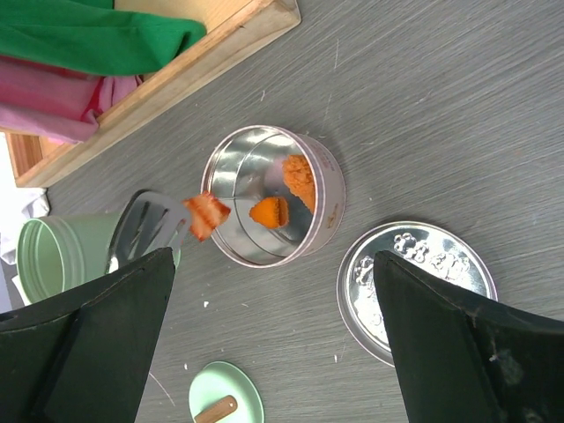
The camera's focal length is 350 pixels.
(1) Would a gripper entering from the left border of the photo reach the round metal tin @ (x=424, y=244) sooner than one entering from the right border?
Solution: no
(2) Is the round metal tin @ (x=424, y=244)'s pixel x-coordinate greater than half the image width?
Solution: yes
